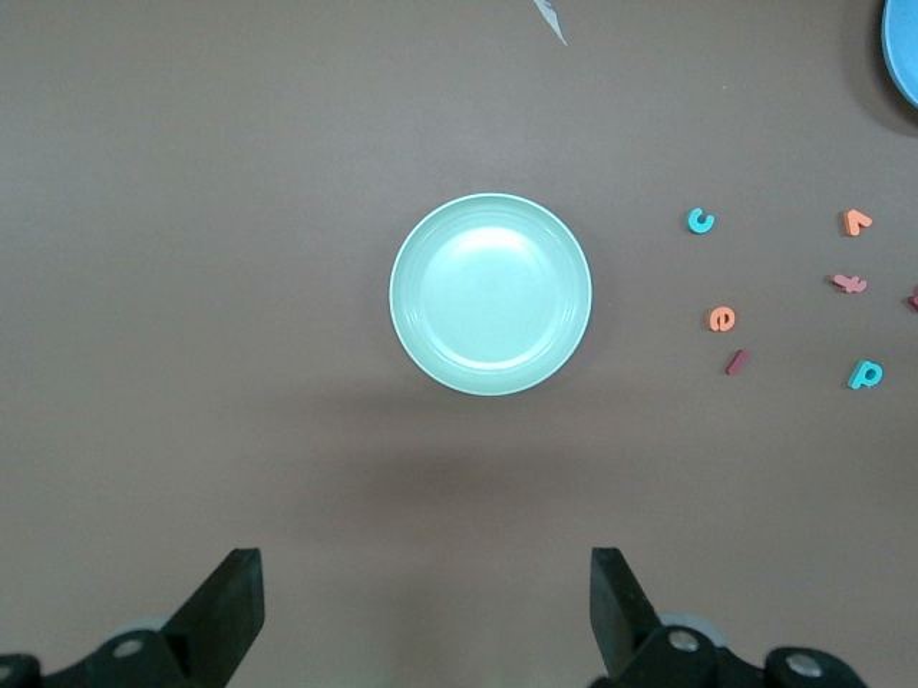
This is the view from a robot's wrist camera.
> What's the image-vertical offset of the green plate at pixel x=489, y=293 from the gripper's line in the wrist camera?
Up 8.5 centimeters
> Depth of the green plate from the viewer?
55.7 centimeters
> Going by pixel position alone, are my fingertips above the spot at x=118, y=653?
Yes
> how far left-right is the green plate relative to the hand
Right 3.6 centimeters
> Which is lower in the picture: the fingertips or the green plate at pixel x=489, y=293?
The fingertips
